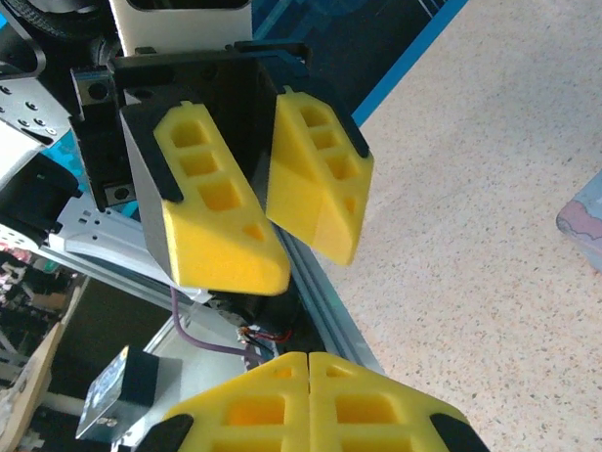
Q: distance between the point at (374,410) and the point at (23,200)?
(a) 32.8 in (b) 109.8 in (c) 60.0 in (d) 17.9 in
d
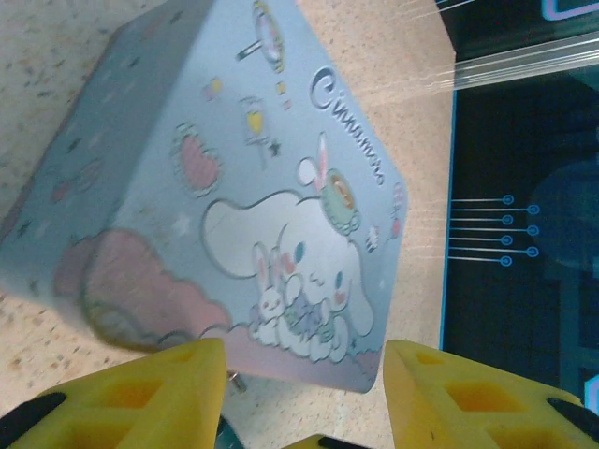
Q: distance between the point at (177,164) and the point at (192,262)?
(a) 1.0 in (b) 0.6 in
a
